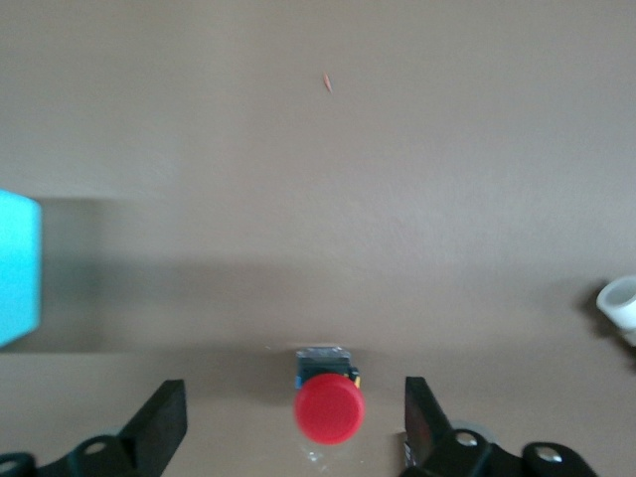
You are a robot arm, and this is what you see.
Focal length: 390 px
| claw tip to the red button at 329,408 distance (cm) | 6 |
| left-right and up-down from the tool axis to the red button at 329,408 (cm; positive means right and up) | 1, -3 |
